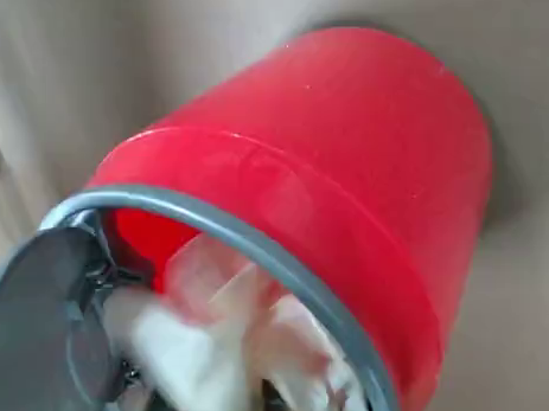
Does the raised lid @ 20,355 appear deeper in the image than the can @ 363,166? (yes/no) no
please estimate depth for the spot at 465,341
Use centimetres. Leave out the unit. 37.9
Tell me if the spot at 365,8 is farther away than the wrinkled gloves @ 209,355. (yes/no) yes
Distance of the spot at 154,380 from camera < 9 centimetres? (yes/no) no
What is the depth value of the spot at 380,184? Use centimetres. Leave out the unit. 16.5
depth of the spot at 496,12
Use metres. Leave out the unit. 0.262
